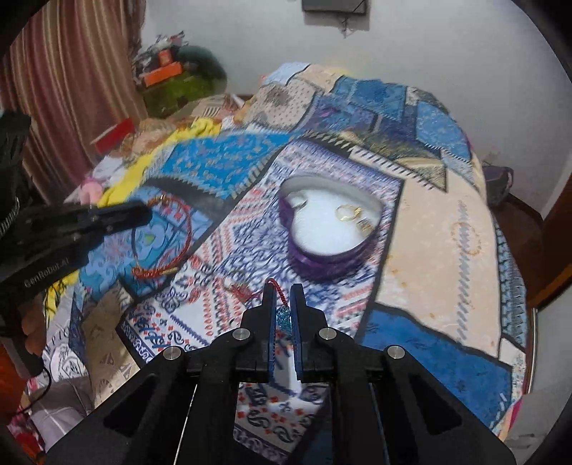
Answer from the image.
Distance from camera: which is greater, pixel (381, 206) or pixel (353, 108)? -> pixel (353, 108)
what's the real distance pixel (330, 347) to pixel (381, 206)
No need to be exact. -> 0.16 metres
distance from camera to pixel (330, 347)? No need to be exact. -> 0.07 metres
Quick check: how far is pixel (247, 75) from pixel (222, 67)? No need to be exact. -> 0.23 metres
